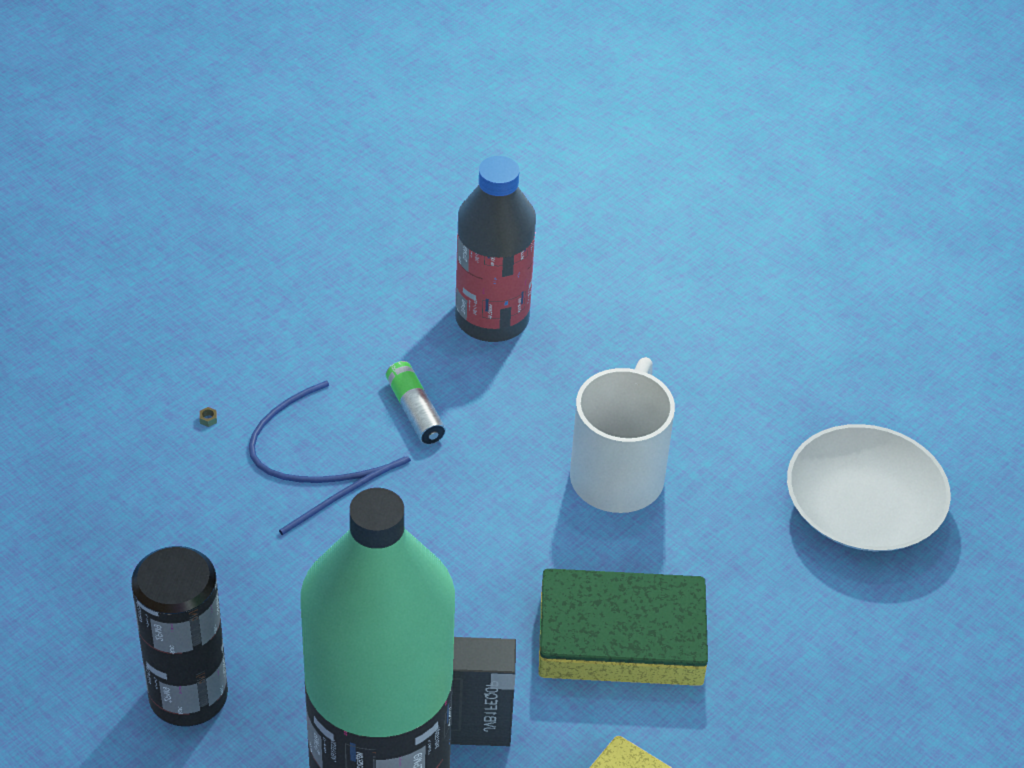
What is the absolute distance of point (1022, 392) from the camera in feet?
5.485

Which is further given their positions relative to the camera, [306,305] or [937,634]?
[306,305]

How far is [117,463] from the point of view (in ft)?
5.209

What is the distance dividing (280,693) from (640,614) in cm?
25.0

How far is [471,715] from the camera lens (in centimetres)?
140.9

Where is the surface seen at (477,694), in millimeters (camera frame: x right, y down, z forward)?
(-22, 200, 1391)

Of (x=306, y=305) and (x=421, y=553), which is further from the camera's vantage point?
(x=306, y=305)

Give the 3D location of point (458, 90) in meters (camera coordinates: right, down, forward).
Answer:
(-0.047, -0.257, 1.890)

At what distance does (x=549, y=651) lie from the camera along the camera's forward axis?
1.453 metres

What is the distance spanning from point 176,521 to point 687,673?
1.261ft

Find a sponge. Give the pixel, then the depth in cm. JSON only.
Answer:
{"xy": [623, 627], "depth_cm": 146.9}

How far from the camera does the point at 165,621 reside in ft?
4.414

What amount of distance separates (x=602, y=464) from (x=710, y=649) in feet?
0.501

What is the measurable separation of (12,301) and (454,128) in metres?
0.409

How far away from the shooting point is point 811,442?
5.228ft

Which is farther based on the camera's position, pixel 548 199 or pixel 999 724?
pixel 548 199

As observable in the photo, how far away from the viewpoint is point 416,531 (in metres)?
1.556

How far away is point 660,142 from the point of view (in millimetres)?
1853
